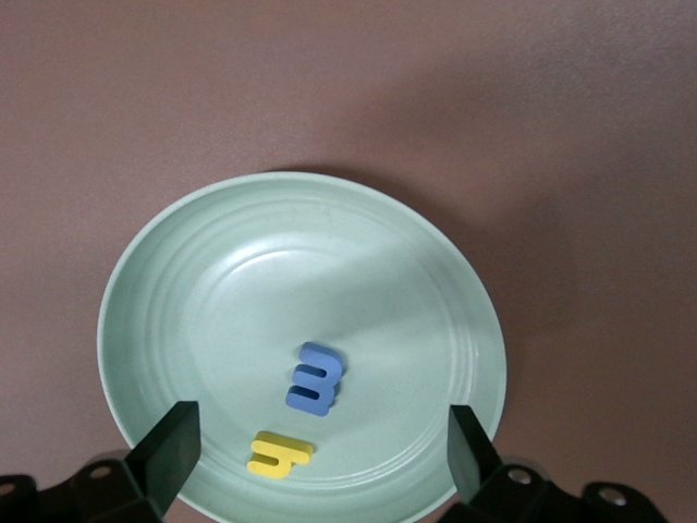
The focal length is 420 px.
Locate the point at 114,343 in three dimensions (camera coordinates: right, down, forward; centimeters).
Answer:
(-12.0, 3.9, 21.2)

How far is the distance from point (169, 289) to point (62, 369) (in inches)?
3.74

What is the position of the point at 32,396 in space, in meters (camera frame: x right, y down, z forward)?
(-0.193, 0.078, 0.252)

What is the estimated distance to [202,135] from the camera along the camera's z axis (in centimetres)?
20.4

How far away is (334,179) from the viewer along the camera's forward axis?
0.579 ft

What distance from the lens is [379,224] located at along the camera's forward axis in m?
0.196

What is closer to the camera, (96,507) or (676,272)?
(96,507)

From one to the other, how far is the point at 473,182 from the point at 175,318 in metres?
0.167

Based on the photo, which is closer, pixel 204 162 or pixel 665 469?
pixel 204 162

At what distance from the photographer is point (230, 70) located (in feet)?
0.640

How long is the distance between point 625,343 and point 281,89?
0.697ft

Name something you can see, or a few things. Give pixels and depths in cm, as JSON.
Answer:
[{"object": "green plate", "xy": [164, 328], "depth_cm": 22.3}]

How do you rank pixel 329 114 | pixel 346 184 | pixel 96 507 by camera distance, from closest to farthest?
pixel 96 507, pixel 346 184, pixel 329 114

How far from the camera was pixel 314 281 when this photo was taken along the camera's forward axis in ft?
0.702

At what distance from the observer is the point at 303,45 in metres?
0.190

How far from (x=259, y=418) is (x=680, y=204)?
0.239 metres

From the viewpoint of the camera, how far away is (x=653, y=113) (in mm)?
186

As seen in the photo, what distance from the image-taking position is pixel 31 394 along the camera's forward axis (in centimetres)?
25.2
